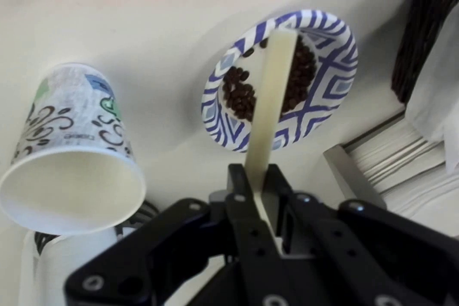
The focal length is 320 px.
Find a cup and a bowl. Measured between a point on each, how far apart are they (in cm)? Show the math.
Cup: at (71, 190), depth: about 23.8 cm
Bowl: at (323, 30), depth: about 25.4 cm
Difference across the image: about 23.4 cm
Depth difference = 25.4 - 23.8 = 1.6 cm
Total distance = sqrt(difference across the image^2 + depth difference^2) = sqrt(23.4^2 + 1.6^2) = 23.5 cm
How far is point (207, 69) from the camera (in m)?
0.292
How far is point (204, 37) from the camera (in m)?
0.269
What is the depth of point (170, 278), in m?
0.108
